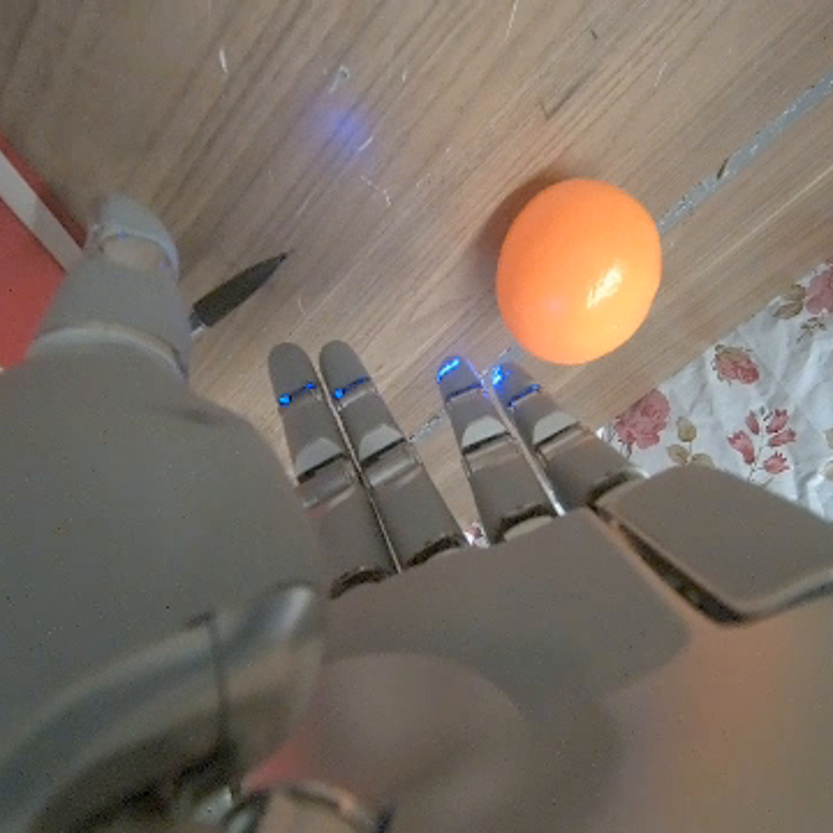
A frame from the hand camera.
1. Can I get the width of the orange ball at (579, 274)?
Probably around 6.9 cm.
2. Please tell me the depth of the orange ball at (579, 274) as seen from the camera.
The depth is 21.5 cm.
